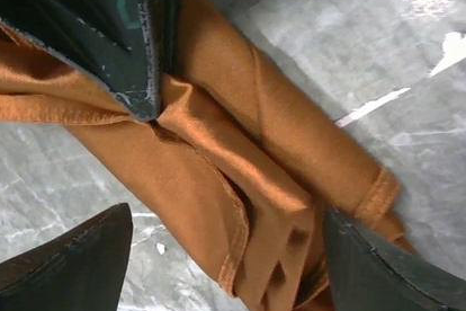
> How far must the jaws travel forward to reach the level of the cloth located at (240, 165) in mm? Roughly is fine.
20 millimeters
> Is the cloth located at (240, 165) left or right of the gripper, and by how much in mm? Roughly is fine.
5 millimeters right
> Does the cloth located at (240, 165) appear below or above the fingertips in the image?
above
